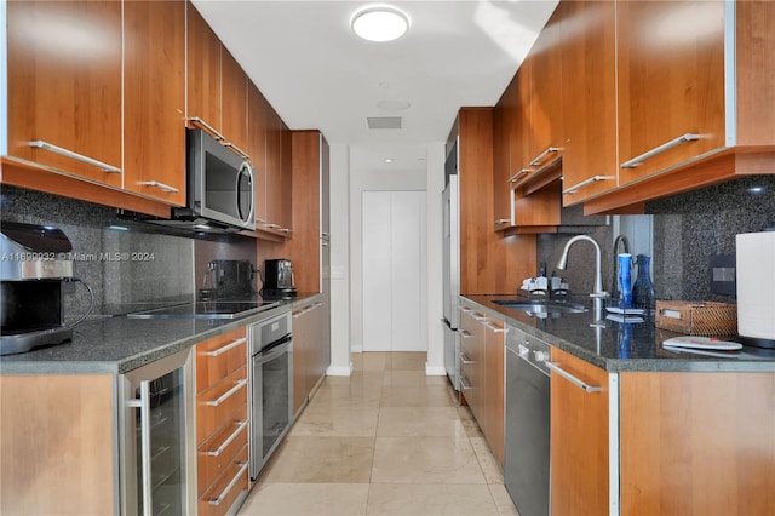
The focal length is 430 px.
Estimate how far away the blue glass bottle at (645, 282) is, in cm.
196.0
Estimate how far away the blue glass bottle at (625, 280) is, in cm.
195.0
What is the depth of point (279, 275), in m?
3.602
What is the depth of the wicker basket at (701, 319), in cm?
131.3
